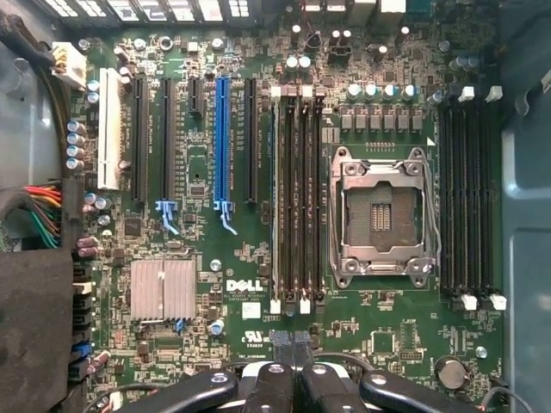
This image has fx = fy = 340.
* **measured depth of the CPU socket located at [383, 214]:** 25.0 centimeters.
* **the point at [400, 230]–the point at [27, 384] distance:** 25.1 centimeters.
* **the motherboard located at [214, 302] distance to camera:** 24.8 centimeters.
